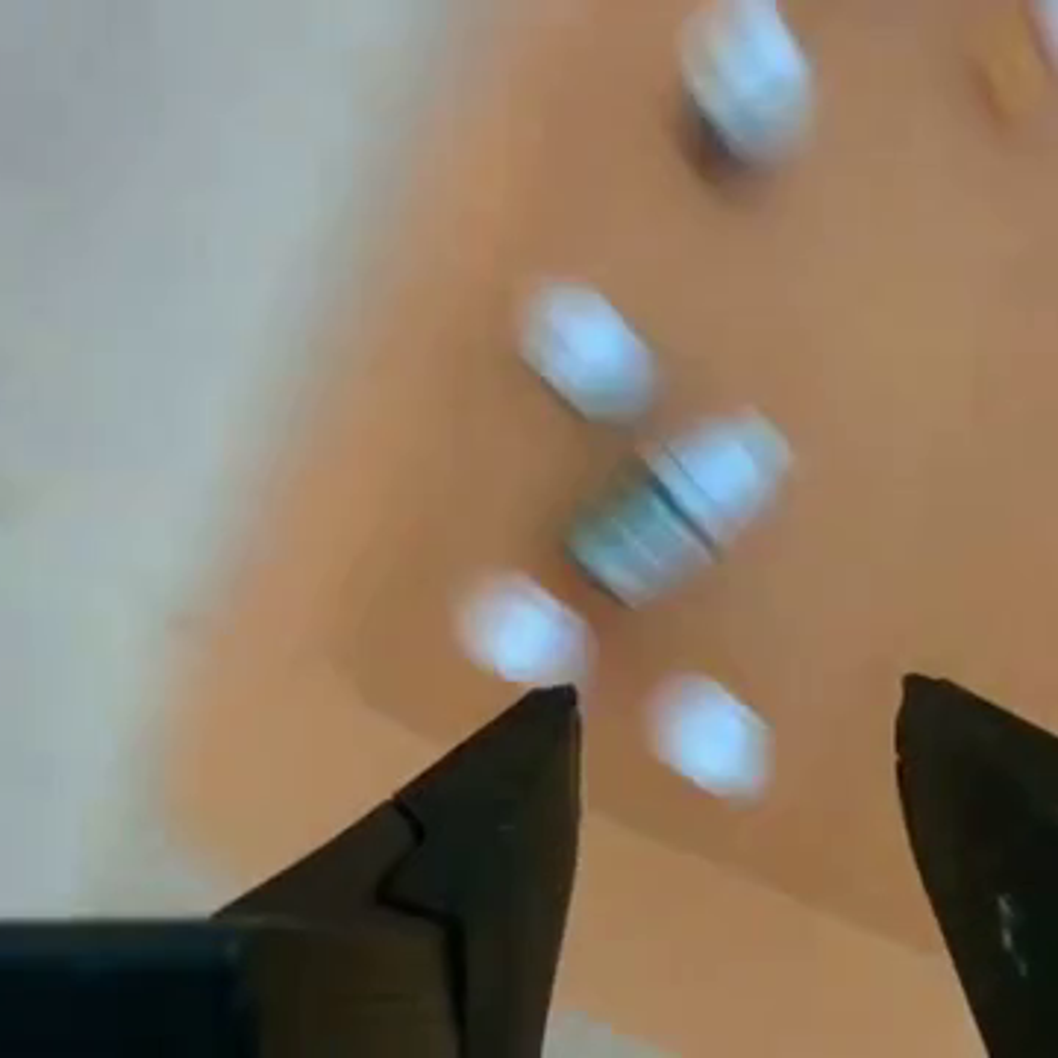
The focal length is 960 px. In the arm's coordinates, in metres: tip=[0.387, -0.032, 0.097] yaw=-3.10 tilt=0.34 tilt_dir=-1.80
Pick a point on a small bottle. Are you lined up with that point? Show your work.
Small bottle: pixel (689, 498)
Where the gripper would land: (648, 616)
Gap right in the picture ≈ 0.006 m
Gap up in the picture ≈ 0.026 m
Picture right, in the arm's axes = (cos(yaw), sin(yaw)) = (cos(-3.10), sin(-3.10)) = (-0.999, -0.042)
Picture up, in the arm's axes = (-sin(yaw), cos(yaw)) = (0.042, -0.999)
Move = gap right × picture right + gap up × picture up = 0.006 × (-0.999, -0.042) + 0.026 × (0.042, -0.999) = (-0.005, -0.026) m
Target = tip + move = (0.387, -0.032) + (-0.005, -0.026) = (0.382, -0.058) m
Distance to move = √((-0.005)² + (-0.026)²) = 0.026 m
Lined up (within 0.02 m)? 0.026 ≥ 0.02, so no
